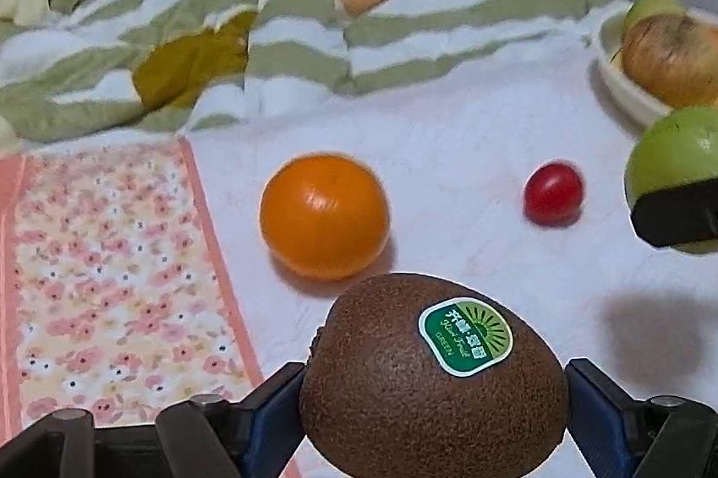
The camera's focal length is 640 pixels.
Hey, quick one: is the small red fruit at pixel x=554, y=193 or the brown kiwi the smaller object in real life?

small red fruit

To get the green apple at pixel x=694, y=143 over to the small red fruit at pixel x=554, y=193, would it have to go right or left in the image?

left

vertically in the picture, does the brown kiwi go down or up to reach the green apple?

up

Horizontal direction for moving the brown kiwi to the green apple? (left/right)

right

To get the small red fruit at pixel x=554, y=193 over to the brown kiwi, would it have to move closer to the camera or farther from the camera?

closer

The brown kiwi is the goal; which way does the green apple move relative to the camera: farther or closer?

closer

